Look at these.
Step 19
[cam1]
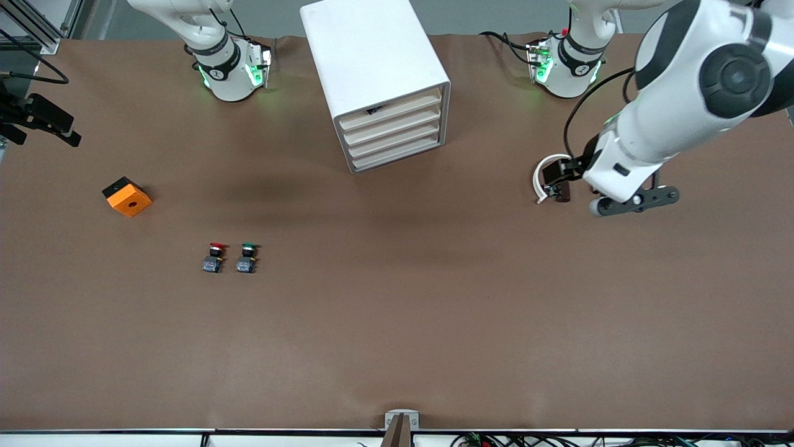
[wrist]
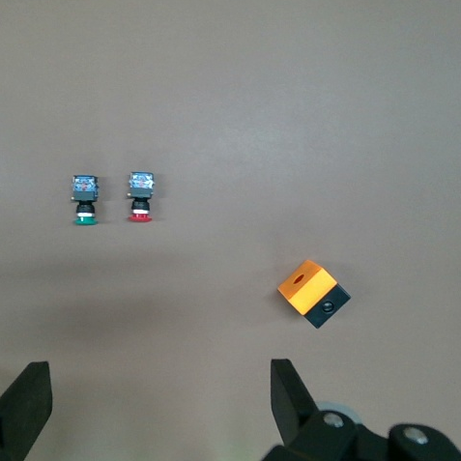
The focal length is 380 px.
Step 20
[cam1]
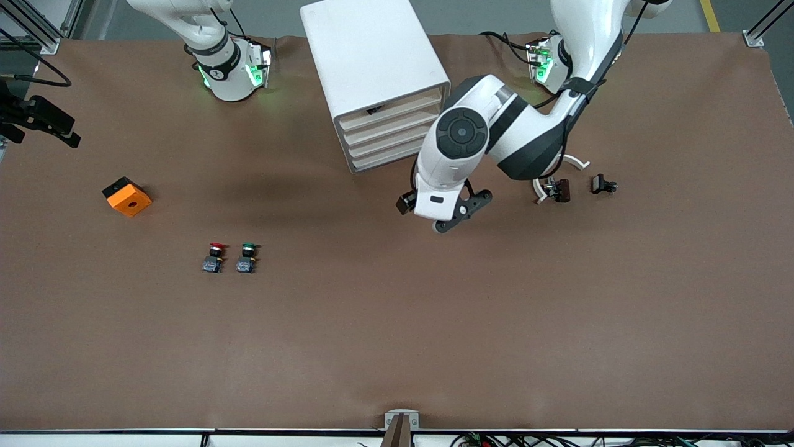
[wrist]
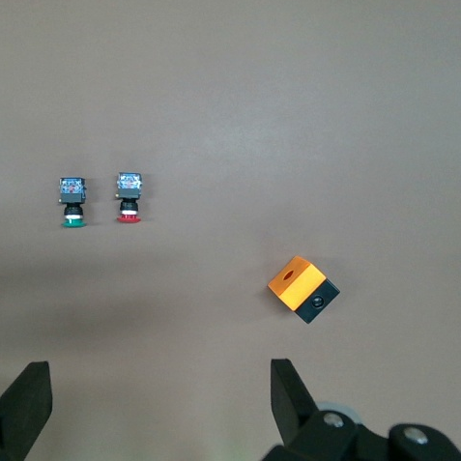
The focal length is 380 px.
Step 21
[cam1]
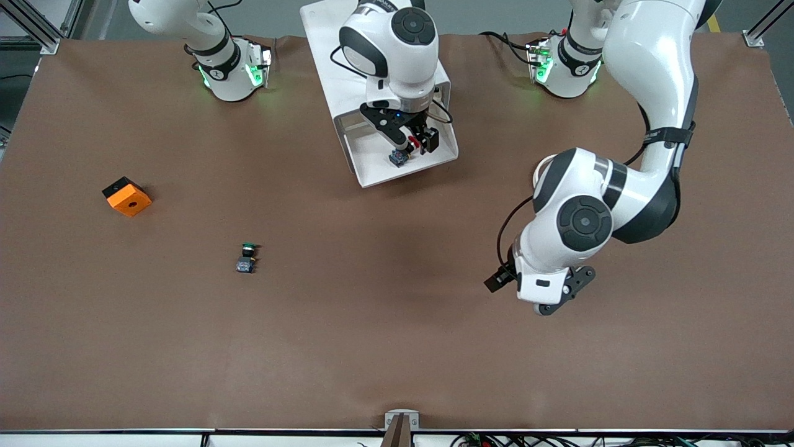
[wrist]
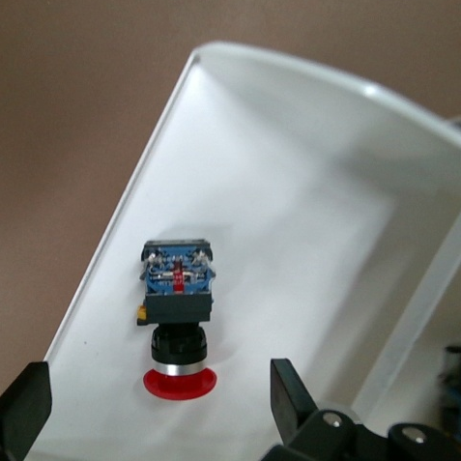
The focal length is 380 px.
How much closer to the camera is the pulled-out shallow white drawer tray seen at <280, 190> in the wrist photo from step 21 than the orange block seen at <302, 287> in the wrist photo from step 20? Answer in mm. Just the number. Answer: 331
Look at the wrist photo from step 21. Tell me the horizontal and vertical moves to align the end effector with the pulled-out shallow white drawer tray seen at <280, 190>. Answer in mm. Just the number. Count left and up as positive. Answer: [-72, 76]
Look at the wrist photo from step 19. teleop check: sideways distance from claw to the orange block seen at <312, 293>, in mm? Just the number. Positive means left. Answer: -205
